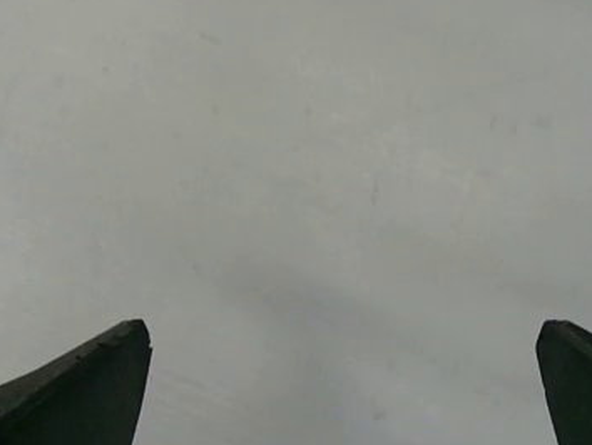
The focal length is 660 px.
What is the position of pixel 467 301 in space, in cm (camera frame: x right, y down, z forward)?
(7.6, 3.5, 28.4)

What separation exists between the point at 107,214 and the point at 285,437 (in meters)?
0.12

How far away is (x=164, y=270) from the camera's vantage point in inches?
11.36

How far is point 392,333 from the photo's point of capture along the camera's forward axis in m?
0.29

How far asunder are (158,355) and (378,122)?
13.9 centimetres

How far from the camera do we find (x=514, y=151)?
0.28 meters

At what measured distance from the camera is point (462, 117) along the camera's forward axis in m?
0.28

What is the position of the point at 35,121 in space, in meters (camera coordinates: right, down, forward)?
(-0.110, -0.043, 0.289)

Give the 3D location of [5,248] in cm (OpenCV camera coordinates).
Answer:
(-12.3, 1.1, 29.1)

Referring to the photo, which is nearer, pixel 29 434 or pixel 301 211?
pixel 29 434

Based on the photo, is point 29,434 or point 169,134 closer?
point 29,434

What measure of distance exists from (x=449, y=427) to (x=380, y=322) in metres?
0.06

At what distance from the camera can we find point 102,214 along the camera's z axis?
0.29m

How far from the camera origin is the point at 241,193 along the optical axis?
0.942 feet

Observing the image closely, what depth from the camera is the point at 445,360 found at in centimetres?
28.5

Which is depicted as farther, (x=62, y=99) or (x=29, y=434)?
(x=62, y=99)

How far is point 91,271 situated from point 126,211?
30mm

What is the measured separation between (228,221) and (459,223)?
100mm

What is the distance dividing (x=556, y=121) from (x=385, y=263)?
0.322 feet

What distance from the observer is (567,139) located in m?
0.28

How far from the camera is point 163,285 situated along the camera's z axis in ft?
0.95
